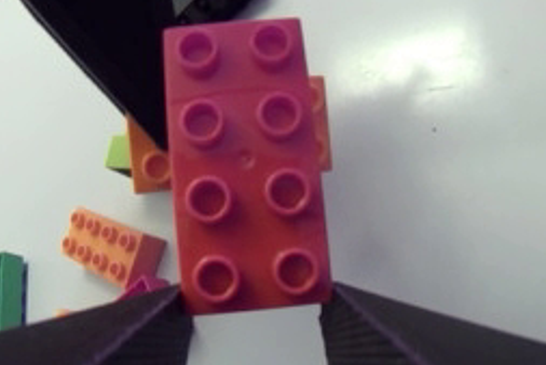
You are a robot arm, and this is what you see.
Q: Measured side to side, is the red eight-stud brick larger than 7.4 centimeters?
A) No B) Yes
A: A) No
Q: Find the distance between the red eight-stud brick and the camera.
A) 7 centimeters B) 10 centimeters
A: B) 10 centimeters
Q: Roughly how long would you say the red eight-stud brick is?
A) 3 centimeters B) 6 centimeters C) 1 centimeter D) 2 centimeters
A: B) 6 centimeters
